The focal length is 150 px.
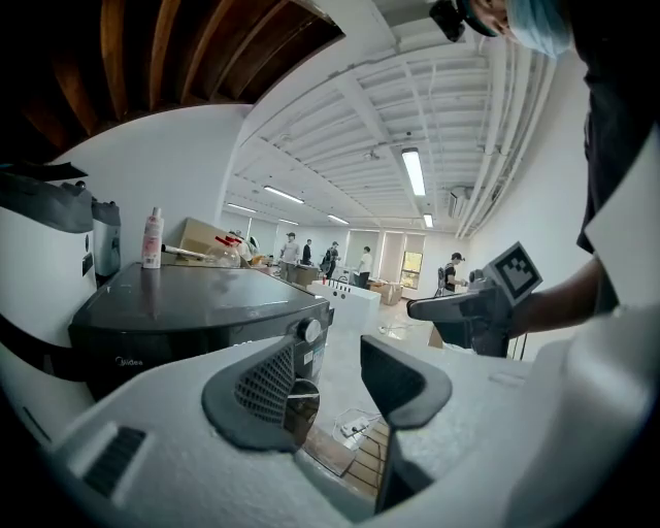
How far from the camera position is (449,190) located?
249.0 cm

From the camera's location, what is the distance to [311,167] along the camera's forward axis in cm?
284.7

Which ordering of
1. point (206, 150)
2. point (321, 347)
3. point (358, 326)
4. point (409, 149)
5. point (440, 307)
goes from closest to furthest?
1. point (440, 307)
2. point (321, 347)
3. point (206, 150)
4. point (409, 149)
5. point (358, 326)

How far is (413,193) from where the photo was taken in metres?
2.796

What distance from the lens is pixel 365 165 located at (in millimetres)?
2480

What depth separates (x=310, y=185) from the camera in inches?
141.41

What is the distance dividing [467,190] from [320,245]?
4.190 m

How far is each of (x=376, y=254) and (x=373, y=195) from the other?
71.35 inches

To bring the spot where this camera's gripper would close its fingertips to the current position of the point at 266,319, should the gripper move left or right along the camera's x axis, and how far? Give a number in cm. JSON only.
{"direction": "left", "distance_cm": 13.9}

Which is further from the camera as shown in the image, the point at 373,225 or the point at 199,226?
the point at 373,225

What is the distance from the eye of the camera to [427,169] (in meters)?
2.097

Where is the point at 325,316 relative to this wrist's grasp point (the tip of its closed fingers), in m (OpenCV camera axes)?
(-0.025, 0.120, 0.364)

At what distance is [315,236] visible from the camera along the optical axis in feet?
17.016

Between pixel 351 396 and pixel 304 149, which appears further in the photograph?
pixel 304 149

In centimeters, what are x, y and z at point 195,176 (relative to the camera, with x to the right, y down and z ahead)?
(-125.9, -78.6, 107.6)

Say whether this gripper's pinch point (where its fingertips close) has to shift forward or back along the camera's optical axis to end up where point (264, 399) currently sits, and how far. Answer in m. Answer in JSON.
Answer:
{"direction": "back", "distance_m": 0.049}

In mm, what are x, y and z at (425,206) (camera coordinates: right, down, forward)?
(2446, -1406, 3560)

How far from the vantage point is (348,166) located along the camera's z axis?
262.9cm

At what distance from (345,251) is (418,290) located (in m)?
2.536

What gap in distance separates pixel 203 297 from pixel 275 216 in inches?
205.15

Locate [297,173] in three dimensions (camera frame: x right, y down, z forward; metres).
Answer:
(-0.683, -1.802, 2.937)

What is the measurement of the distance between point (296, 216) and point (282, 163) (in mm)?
2539

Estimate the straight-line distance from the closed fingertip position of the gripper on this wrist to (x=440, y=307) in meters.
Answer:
0.141

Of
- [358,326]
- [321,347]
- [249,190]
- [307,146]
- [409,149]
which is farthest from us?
[249,190]

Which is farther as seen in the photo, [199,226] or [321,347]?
[199,226]

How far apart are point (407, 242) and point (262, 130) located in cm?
462.8

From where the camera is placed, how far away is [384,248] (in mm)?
4758
